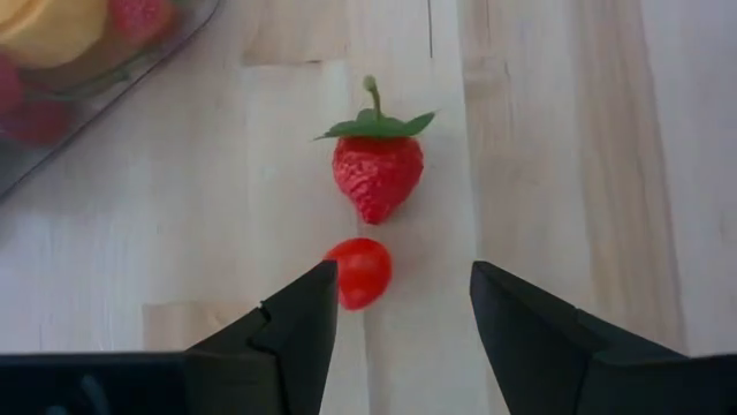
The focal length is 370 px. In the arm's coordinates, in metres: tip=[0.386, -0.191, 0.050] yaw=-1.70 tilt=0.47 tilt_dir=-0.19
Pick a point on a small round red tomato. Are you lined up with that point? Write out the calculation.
Small round red tomato: at (362, 257)
Where the gripper would land: (396, 272)
Error right in the picture ≈ -0.013 m
Error up in the picture ≈ 0.005 m
Picture right, in the arm's axes = (cos(yaw), sin(yaw)) = (cos(-1.70), sin(-1.70)) = (-0.129, -0.992)
Picture up, in the arm's axes = (-sin(yaw), cos(yaw)) = (0.992, -0.129)
Move = error right * picture right + error up * picture up = -0.013 * (-0.129, -0.992) + 0.005 * (0.992, -0.129) = (0.007, 0.012) m
New position = tip + move = (0.386, -0.191) + (0.007, 0.012) = (0.393, -0.179) m
Length of the move = sqrt(0.007^2 + 0.012^2) = 0.014 m
Lined up (within 0.02 m)? 0.014 < 0.02, so yes
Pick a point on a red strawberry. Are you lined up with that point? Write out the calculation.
Red strawberry: at (146, 32)
Where the gripper would land: (396, 272)
Error right in the picture ≈ -0.093 m
Error up in the picture ≈ 0.089 m
Picture right, in the arm's axes = (cos(yaw), sin(yaw)) = (cos(-1.70), sin(-1.70)) = (-0.129, -0.992)
Picture up, in the arm's axes = (-sin(yaw), cos(yaw)) = (0.992, -0.129)
Move = error right * picture right + error up * picture up = -0.093 * (-0.129, -0.992) + 0.089 * (0.992, -0.129) = (0.100, 0.081) m
New position = tip + move = (0.386, -0.191) + (0.100, 0.081) = (0.486, -0.110) m
Length of the move = sqrt(0.100^2 + 0.081^2) = 0.129 m
Lined up (within 0.02 m)? 0.129 >= 0.02, so no
